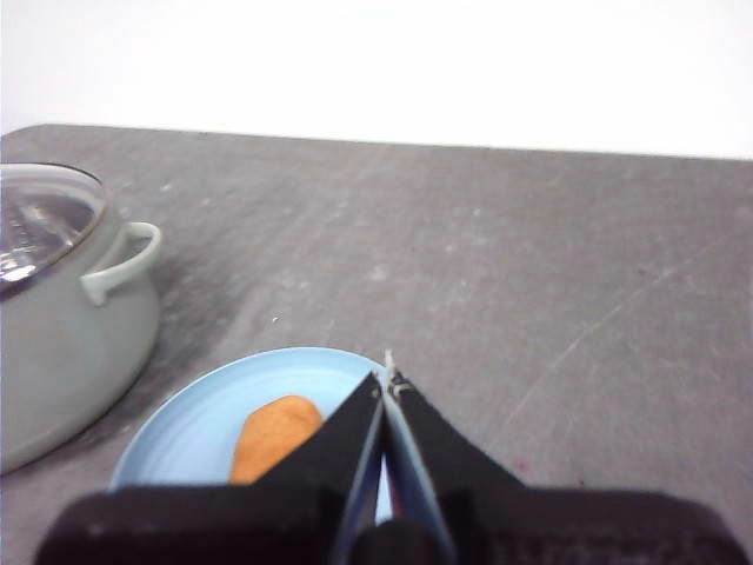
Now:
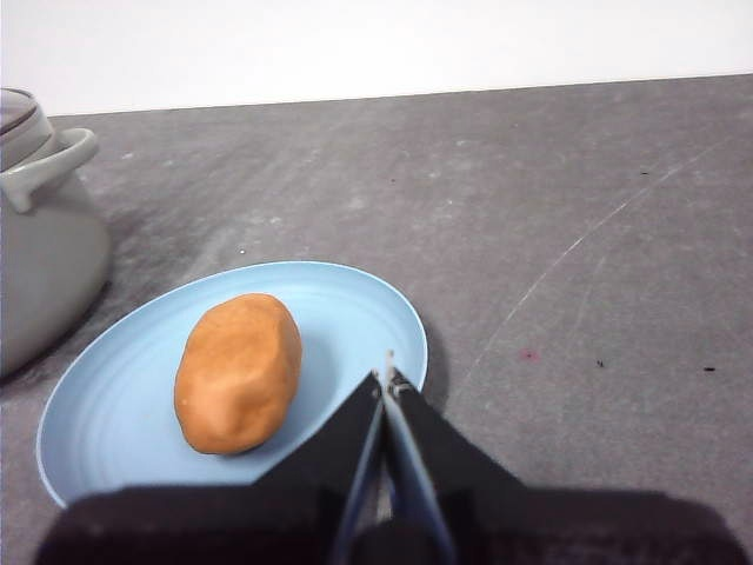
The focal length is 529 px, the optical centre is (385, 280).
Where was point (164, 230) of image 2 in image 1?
[202, 284]
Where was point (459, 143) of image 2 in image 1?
[476, 211]
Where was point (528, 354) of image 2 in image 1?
[521, 465]
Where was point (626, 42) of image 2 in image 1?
[641, 120]
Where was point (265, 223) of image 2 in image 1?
[295, 287]
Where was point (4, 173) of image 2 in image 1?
[85, 276]
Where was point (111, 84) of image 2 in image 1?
[148, 102]
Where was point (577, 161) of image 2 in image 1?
[582, 250]
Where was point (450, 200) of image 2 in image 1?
[463, 281]
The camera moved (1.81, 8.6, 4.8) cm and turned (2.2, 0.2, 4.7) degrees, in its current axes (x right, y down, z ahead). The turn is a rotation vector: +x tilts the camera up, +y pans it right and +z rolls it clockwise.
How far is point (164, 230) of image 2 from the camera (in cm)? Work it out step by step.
Same point in image 1: (202, 284)
Lens distortion: small
Corrected for the turn = (202, 284) rotated by (-2.2, -0.2, -4.7) degrees = (201, 319)
Disparity in y = 319 − 230 = 89 px
Pixels from centre = 319 − 280 = 39 px
Depth = (focal length × move down − pixels from centre × move ahead) / disparity = (529 × 8.6 − 39 × 4.8) / 89 = (4549.4 − 187.2) / 89 = 4362.2 / 89 = 49.0 cm
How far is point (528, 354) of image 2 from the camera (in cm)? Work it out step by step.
Same point in image 1: (521, 465)
Lens distortion: small
Corrected for the turn = (521, 465) rotated by (-2.2, -0.2, -4.7) degrees = (537, 476)
Disparity in y = 476 − 354 = 122 px
Pixels from centre = 476 − 280 = 196 px
Depth = (focal length × move down − pixels from centre × move ahead) / disparity = (529 × 8.6 − 196 × 4.8) / 122 = (4549.4 − 940.8) / 122 = 3608.6 / 122 = 29.6 cm
